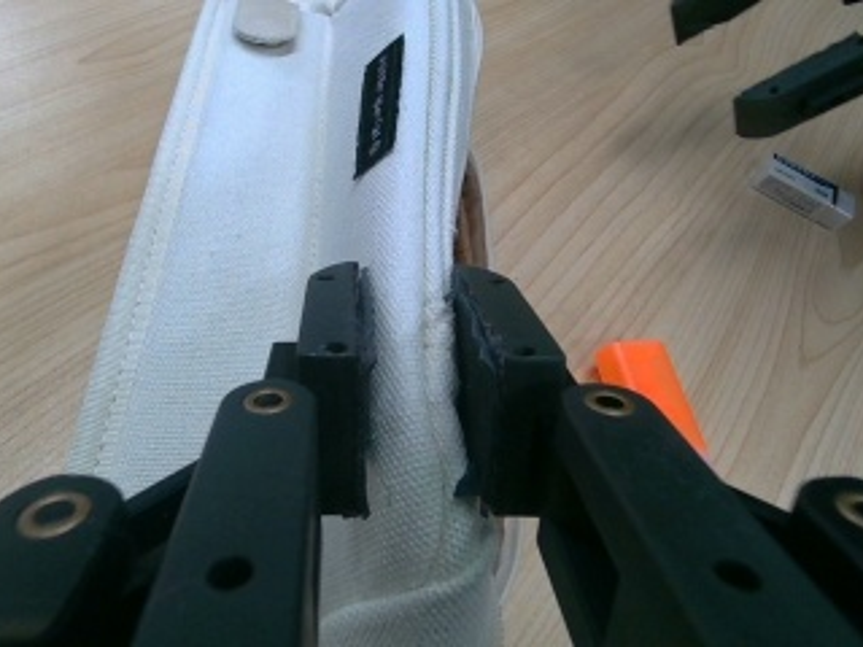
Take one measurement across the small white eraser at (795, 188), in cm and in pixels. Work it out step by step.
Real size ≈ 4.7 cm
Endpoints: (759, 170), (853, 217)
Size in pixels = √((853 - 759)² + (217 - 170)²) = 105 px
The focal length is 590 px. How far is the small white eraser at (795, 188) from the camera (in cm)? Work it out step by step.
Depth = focal length · real size / size in pixels = 590 · 4.7 / 105 = 26.4 cm
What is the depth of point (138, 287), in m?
0.18
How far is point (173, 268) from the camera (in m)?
0.18
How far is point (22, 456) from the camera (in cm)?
15.5
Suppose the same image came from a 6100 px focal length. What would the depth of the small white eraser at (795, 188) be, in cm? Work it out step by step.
Depth = focal length · real size / size in pixels = 6100 · 4.7 / 105 = 273.0 cm
